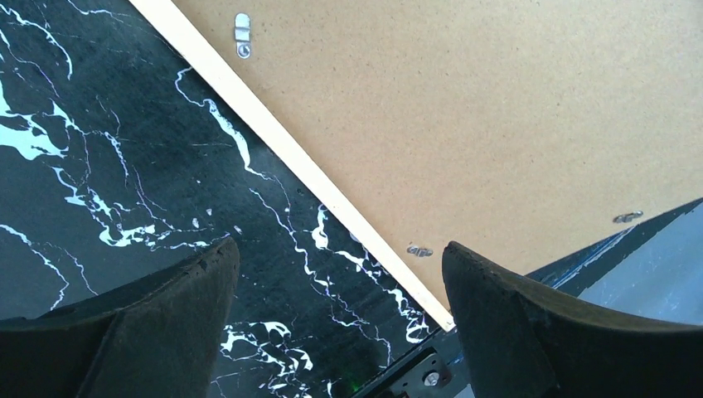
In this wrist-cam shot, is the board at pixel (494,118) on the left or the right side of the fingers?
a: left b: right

b

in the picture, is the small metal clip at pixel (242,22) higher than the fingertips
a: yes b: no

a

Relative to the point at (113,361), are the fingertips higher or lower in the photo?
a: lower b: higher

b

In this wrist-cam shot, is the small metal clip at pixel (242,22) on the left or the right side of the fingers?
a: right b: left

b

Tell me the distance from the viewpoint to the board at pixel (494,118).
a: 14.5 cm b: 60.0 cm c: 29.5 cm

c

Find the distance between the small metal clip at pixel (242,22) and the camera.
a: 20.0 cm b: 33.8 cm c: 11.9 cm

a

